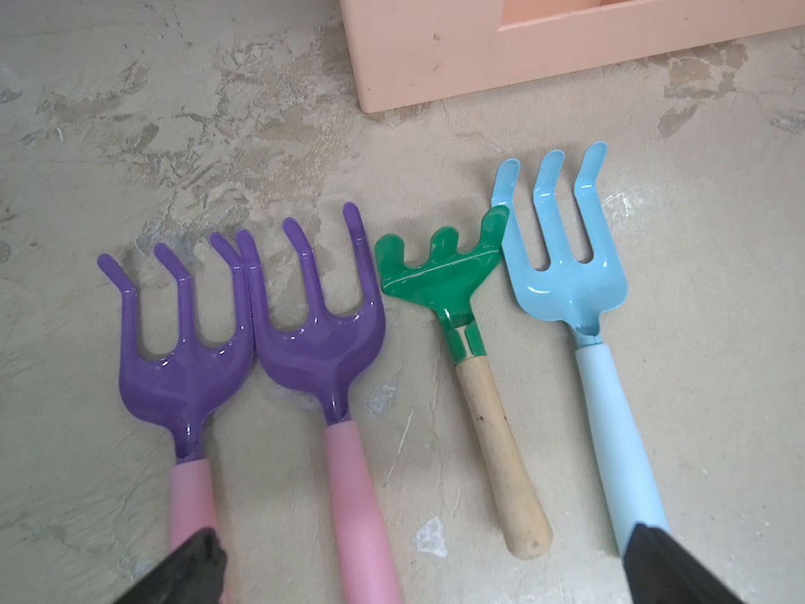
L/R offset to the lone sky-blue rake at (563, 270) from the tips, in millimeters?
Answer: 74 millimeters to the right, roughly.
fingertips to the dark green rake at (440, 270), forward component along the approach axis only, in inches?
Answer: 6.3 inches.
